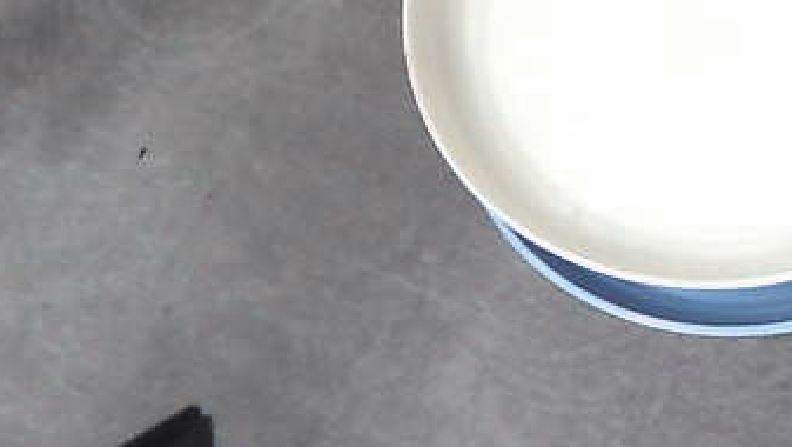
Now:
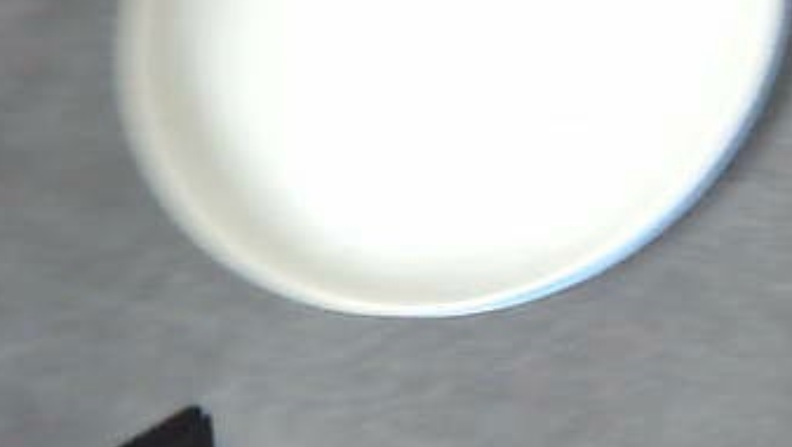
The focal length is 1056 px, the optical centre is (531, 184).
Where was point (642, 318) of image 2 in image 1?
out of view
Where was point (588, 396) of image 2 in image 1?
out of view
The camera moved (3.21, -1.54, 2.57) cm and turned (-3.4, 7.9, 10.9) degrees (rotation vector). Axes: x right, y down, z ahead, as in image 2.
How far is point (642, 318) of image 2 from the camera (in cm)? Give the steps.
Same point in image 1: out of view, so can't triangulate
Depth by eye ≈ 31.6 cm
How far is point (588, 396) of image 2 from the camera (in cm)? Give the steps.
Same point in image 1: out of view, so can't triangulate
Depth by eye ≈ 31.3 cm
